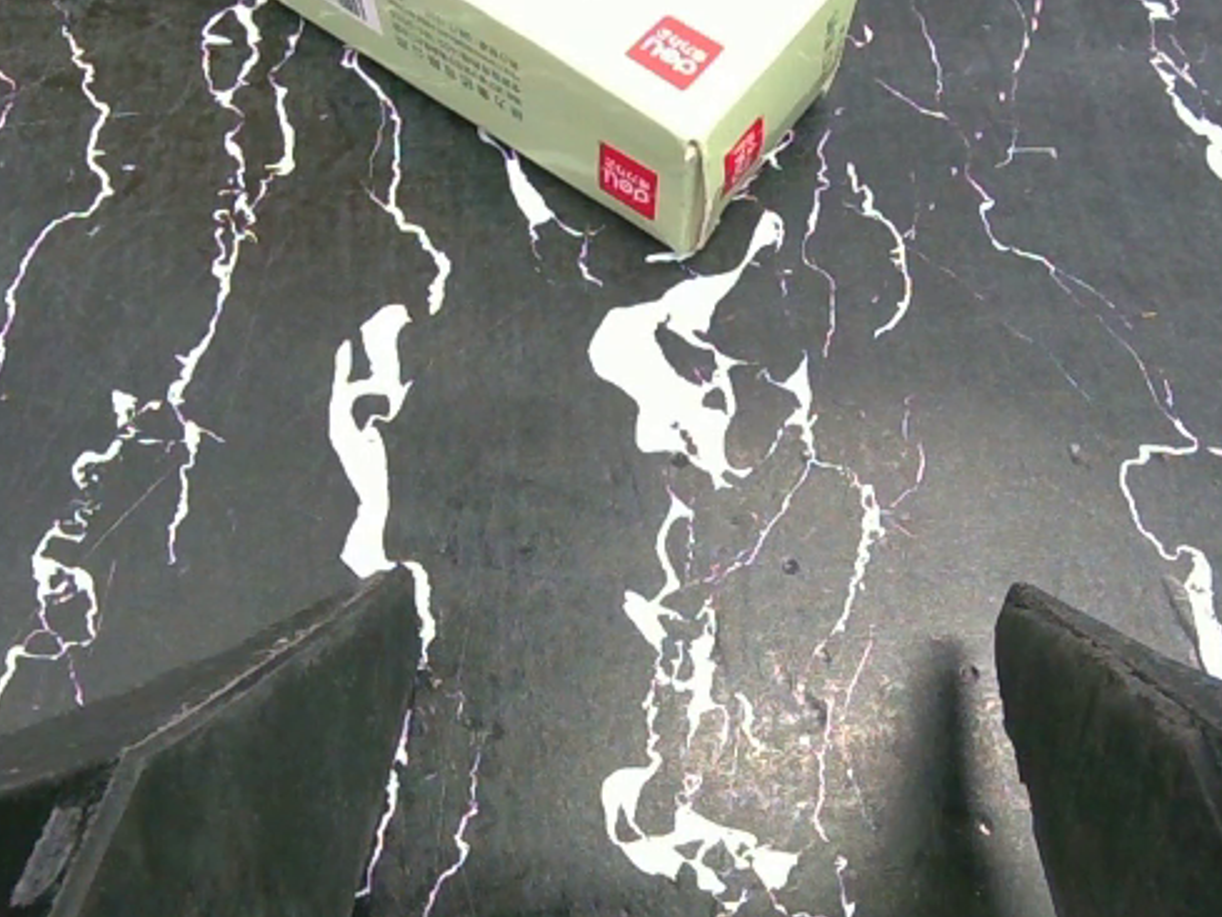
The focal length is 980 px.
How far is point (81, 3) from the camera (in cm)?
20.1
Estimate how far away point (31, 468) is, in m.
0.16
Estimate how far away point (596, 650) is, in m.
0.16
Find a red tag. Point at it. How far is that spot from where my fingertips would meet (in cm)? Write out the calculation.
Where the fingertips would meet: at (694, 601), depth ≈ 14.9 cm
Red tag: at (670, 51), depth ≈ 16.2 cm
Ahead = object depth - fingertip depth = 16.2 - 14.9 = 1.3 cm
Right of the fingertips ≈ -0.4 cm
Down from the fingertips ≈ -9.0 cm
Total distance = √(ahead² + right² + down²) = √(1.3² + (-0.4)² + (-9.0)²) = 9.1 cm
